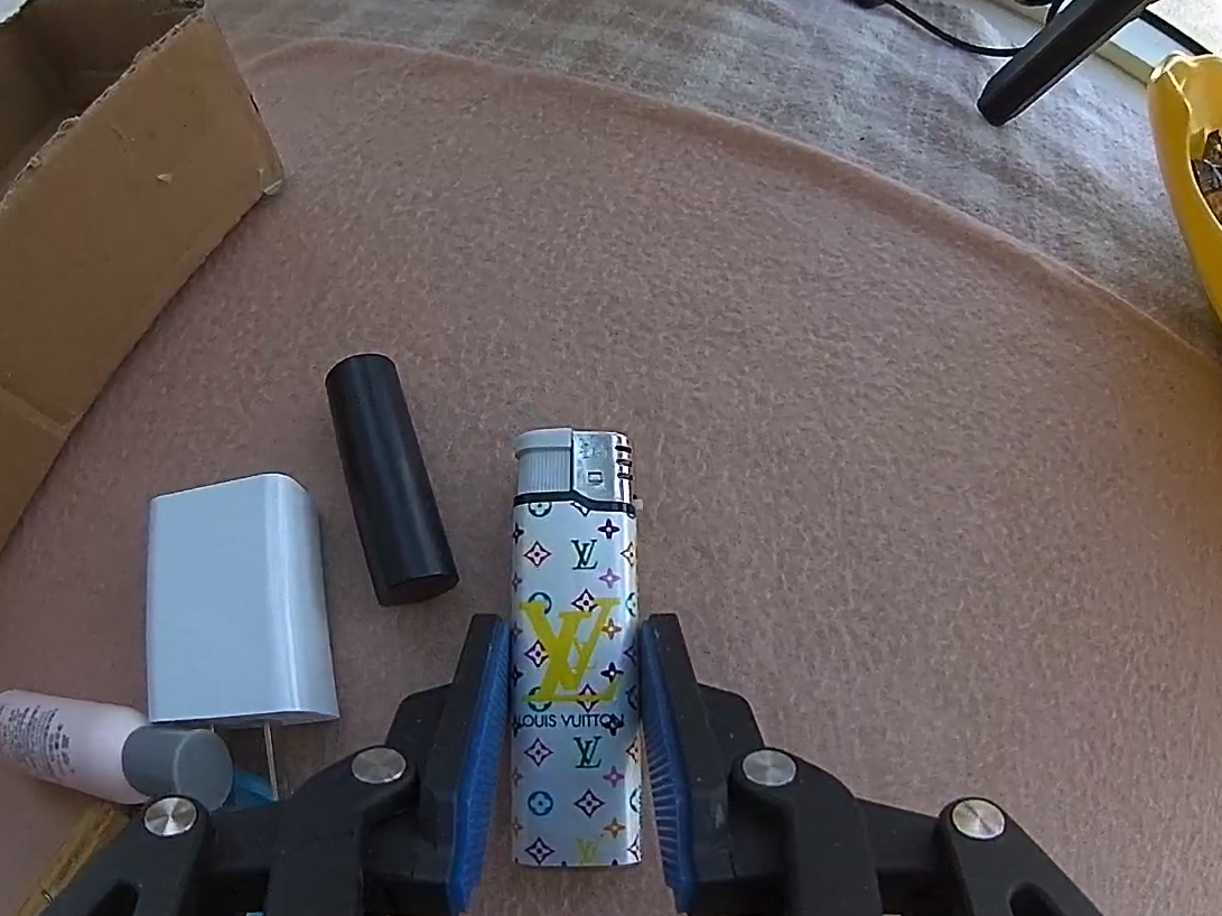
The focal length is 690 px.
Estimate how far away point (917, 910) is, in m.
0.062
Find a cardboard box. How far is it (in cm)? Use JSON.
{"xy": [44, 307], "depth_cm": 12.3}
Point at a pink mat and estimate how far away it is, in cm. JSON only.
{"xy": [794, 352], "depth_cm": 15.4}
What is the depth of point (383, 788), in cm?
7.4
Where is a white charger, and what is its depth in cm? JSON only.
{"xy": [240, 604], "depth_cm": 11.4}
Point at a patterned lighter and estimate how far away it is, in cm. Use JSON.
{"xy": [578, 665], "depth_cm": 11.1}
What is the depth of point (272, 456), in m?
0.149
